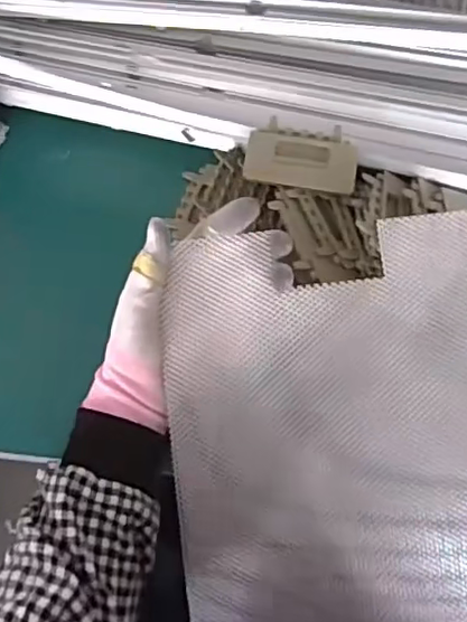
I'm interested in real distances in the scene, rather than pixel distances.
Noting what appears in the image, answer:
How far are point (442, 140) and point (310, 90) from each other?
0.373 feet

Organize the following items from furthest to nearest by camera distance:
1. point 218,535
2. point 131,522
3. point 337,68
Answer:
1. point 337,68
2. point 218,535
3. point 131,522

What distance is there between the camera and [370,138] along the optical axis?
1.756 ft

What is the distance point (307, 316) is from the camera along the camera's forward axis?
479 millimetres

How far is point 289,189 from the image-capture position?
51.4 cm

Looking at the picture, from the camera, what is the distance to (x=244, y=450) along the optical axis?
48.6 cm

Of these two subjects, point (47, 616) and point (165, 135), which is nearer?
point (47, 616)

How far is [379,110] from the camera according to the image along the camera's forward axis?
53.5 centimetres

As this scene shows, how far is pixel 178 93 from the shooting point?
0.535 metres

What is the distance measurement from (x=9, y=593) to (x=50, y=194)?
1.011ft

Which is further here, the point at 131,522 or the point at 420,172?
the point at 420,172

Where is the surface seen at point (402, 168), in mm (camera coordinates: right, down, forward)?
(133, -116, 525)

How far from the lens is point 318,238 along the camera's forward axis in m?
0.504

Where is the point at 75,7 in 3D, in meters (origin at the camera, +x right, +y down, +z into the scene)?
(-0.144, -0.278, 0.553)

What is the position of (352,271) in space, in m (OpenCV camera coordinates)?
(0.086, -0.033, 0.501)

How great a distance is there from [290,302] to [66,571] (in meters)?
0.215

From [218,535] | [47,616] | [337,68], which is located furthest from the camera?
[337,68]

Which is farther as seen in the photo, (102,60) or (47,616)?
(102,60)

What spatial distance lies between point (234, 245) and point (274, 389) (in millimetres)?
103

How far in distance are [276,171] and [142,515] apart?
0.259 metres

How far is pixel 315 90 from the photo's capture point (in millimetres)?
544

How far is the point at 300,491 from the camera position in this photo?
0.487 metres

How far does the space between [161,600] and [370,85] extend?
1.469 feet
